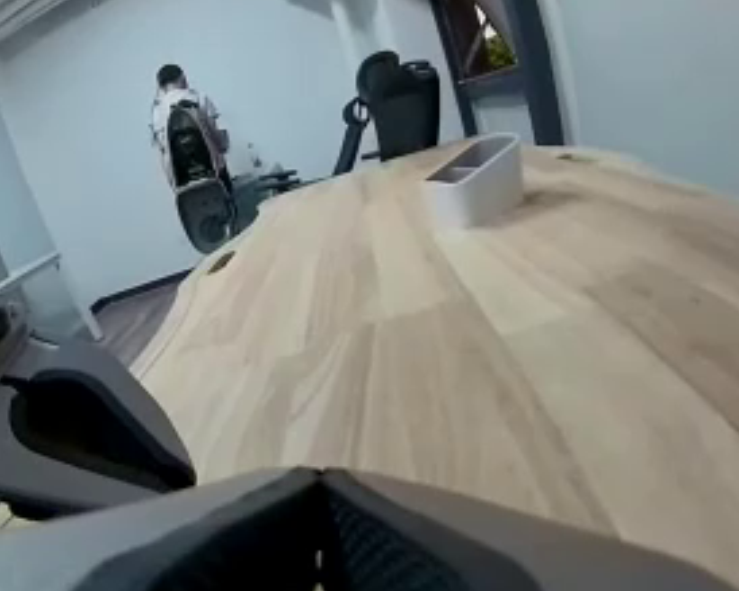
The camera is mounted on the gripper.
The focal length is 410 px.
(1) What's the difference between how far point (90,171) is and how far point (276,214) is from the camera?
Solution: 83.6 inches behind.
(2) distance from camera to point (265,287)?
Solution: It's roughly 21.0 inches from the lens.
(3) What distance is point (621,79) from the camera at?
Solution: 39.5 inches or so.
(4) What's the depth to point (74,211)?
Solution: About 128.5 inches from the camera.
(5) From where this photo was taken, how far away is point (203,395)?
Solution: Roughly 12.9 inches from the viewpoint.
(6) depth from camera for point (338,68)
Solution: Approximately 122.3 inches.
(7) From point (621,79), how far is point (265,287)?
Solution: Roughly 45.8 inches.
